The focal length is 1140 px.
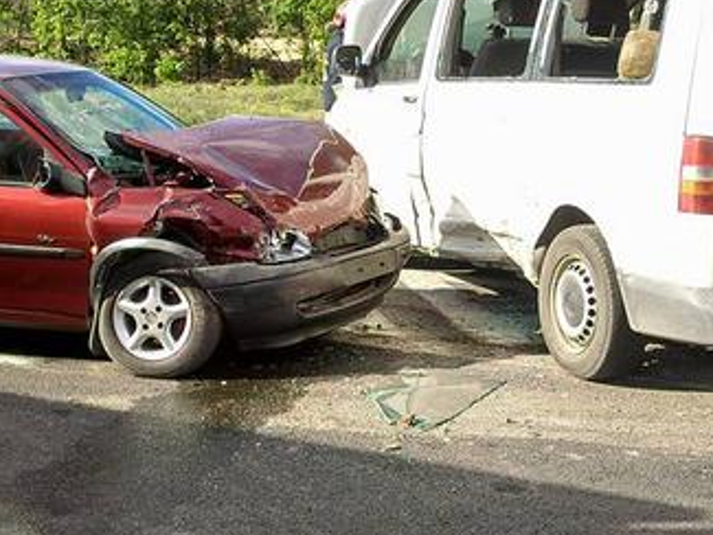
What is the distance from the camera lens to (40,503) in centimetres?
419

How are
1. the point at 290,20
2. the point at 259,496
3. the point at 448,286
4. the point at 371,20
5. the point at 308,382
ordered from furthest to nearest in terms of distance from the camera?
the point at 290,20 → the point at 371,20 → the point at 448,286 → the point at 308,382 → the point at 259,496

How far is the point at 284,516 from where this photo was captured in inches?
160

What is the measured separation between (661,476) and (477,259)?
244 cm

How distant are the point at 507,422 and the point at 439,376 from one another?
768mm

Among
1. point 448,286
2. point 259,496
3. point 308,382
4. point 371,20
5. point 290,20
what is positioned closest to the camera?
point 259,496

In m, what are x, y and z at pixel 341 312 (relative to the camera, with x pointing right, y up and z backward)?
(-0.08, -0.23, -5.82)

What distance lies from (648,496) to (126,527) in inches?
73.8

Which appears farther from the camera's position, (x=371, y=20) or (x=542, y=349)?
(x=371, y=20)

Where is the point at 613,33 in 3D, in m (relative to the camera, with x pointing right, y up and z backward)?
(1.29, 1.18, -5.73)

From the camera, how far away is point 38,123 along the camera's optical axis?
5.72m

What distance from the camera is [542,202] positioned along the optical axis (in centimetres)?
570

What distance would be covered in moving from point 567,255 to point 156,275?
6.54 ft

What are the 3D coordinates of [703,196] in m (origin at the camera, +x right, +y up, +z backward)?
(1.40, 0.29, -4.62)

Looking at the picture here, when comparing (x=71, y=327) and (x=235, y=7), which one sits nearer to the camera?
(x=71, y=327)

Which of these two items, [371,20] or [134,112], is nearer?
[134,112]

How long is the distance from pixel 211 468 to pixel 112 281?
1.47 metres

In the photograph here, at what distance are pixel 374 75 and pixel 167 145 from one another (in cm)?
225

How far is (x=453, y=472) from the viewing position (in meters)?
4.45

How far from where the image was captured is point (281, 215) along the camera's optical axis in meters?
5.66

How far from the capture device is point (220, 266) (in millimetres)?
5471

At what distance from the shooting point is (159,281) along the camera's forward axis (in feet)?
18.3

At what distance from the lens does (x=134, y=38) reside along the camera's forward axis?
36.9 metres
